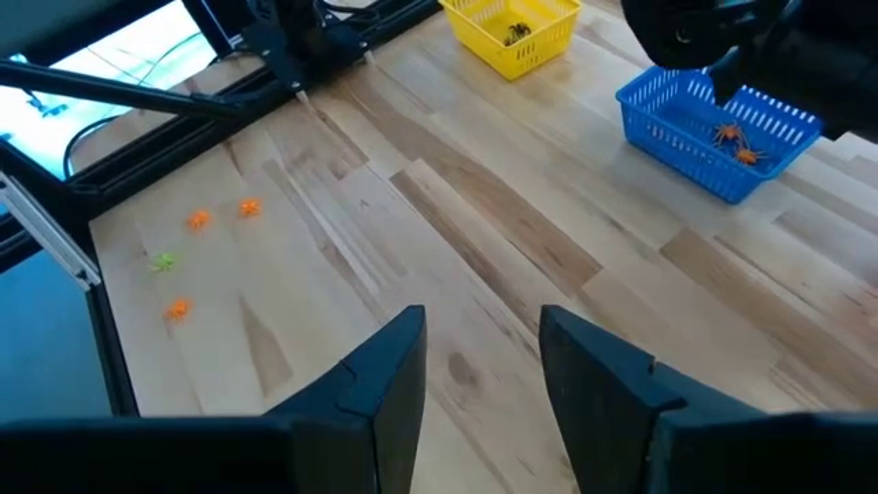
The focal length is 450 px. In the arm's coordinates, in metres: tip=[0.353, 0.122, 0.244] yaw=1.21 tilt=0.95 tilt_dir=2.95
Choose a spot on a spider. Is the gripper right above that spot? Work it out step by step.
Spider: pixel (730, 132)
Spot straight below the gripper: (543, 462)
Gap right in the image ≈ 0.212 m
Gap up in the image ≈ 0.286 m
Image right, in the arm's axes = (cos(yaw), sin(yaw)) = (cos(1.21), sin(1.21)) = (0.353, 0.936)
Image up, in the arm's axes = (-sin(yaw), cos(yaw)) = (-0.936, 0.353)
Move = gap right × image right + gap up × image up = 0.212 × (0.353, 0.936) + 0.286 × (-0.936, 0.353) = (-0.193, 0.299) m
Target = tip + move = (0.353, 0.122) + (-0.193, 0.299) = (0.160, 0.421) m
Length of the move = √((-0.193)² + 0.299²) = 0.356 m
Lined up (within 0.02 m)? 0.356 ≥ 0.02, so no
